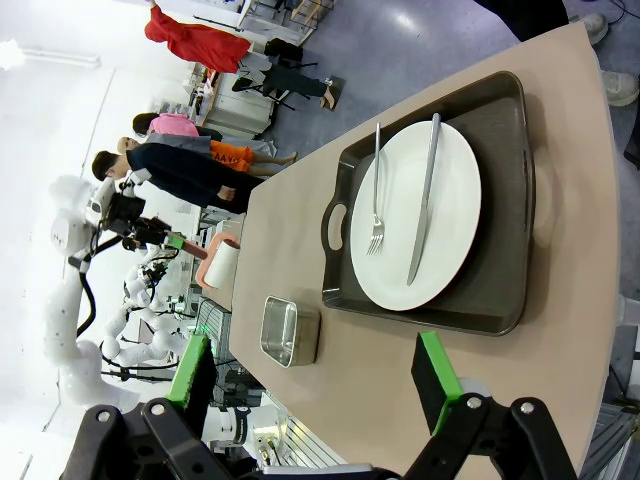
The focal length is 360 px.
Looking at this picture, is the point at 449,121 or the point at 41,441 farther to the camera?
the point at 41,441

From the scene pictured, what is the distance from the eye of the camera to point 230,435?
3.275 ft

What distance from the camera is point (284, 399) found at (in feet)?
2.493

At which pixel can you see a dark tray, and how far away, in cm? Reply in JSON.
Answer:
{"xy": [500, 200], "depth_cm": 36.1}

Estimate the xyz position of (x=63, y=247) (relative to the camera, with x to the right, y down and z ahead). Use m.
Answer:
(-0.534, 0.002, 0.621)

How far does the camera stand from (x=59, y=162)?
3731 mm

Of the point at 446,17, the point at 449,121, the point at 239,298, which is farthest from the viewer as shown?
the point at 446,17

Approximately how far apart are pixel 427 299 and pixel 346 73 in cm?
273.5

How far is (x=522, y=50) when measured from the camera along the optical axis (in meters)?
0.349

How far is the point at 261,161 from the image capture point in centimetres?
333.0

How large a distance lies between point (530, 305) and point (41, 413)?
211.18 inches

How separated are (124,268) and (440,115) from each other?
14.733 feet

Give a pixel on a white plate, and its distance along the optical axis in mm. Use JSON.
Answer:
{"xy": [450, 200], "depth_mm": 414}

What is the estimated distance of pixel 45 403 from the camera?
3.453m

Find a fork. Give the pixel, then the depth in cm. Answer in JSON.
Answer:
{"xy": [376, 233], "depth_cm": 54.2}

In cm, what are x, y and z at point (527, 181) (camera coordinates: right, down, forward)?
(20.5, -6.5, 31.9)

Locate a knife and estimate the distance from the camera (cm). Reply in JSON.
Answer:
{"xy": [425, 200], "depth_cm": 44.6}

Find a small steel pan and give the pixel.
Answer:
(288,330)

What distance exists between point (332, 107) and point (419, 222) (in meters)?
2.637

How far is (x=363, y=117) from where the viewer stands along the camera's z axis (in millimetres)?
2374

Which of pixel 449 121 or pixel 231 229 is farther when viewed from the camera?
pixel 231 229

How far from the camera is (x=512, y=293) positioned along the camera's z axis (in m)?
0.330
